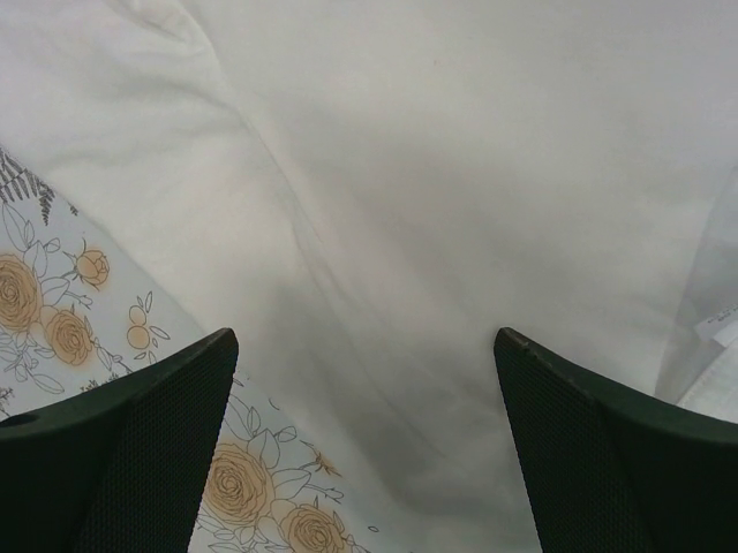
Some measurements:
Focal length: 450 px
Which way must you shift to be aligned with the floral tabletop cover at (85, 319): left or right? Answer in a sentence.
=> With respect to the fingers, the floral tabletop cover at (85, 319) is located on the left.
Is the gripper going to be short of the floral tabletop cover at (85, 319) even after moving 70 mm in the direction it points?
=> No.
